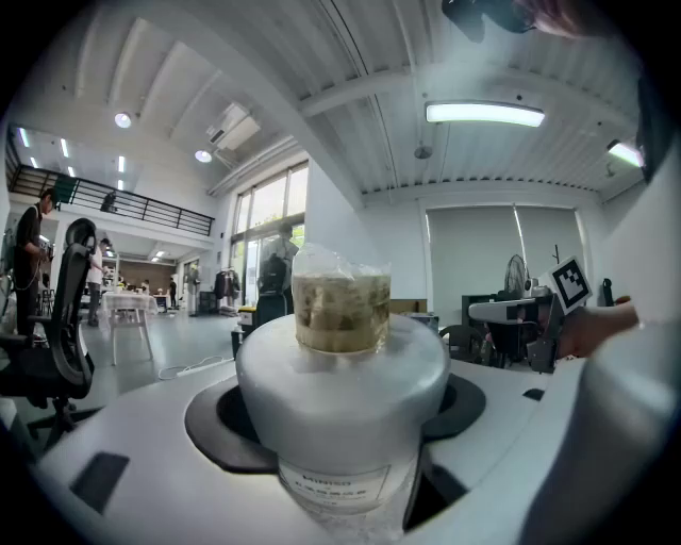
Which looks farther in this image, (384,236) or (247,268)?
(247,268)

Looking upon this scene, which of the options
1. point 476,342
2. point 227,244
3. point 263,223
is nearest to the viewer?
point 476,342

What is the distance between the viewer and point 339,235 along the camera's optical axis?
3071 millimetres

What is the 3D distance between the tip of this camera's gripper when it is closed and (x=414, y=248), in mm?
2751

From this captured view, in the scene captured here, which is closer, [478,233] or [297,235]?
[478,233]

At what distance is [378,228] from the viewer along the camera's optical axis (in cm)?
277.7

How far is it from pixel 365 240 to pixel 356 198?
0.744m

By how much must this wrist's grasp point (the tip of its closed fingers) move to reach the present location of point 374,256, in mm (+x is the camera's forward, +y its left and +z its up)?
(2658, -617, 386)

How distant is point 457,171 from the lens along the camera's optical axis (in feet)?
6.300

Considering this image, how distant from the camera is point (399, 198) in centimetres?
258.3

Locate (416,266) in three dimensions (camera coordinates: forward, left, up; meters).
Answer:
(2.469, -1.274, 0.136)

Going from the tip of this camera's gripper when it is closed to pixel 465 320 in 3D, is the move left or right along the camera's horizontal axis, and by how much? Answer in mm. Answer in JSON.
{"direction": "right", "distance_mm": 1760}

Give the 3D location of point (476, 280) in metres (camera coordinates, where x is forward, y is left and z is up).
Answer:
(2.126, -2.214, -0.088)

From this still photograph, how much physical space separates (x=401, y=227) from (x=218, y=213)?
22.186ft

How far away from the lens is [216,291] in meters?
4.431

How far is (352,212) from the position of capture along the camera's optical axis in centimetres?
300.2

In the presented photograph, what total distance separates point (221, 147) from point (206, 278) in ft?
15.371

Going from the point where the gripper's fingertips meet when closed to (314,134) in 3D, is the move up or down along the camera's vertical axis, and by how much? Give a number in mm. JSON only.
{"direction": "up", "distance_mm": 1439}

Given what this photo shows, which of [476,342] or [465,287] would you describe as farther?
[465,287]

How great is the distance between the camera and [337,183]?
2.133 meters

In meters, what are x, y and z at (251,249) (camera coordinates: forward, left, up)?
(4.691, 2.724, 0.801)

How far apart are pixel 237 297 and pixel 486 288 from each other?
605.2 centimetres

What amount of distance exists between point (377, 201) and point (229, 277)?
4.584 metres

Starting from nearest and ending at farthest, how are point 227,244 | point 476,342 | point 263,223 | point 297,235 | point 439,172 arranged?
point 476,342 < point 439,172 < point 297,235 < point 263,223 < point 227,244

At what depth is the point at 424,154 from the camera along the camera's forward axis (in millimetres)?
1338

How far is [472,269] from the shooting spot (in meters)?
2.159

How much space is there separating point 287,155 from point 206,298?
5.574 meters
